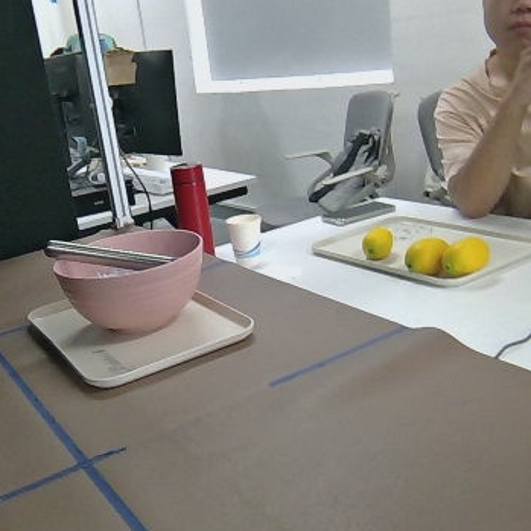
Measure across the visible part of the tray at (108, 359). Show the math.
Actual size ≈ 25.9 cm
Edges: (54, 345), (250, 334)
Size in the image = √((250 − 54)² + (345 − 334)²) = 196 px
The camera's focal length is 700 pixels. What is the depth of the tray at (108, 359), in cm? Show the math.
Depth = focal length × actual size ÷ size in the image = 700 × 25.9 ÷ 196 = 92.5 cm
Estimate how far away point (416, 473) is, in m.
0.555
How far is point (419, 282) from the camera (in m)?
1.211
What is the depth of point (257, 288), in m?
1.014
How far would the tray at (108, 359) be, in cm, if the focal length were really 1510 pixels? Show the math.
Depth = focal length × actual size ÷ size in the image = 1510 × 25.9 ÷ 196 = 199.5 cm
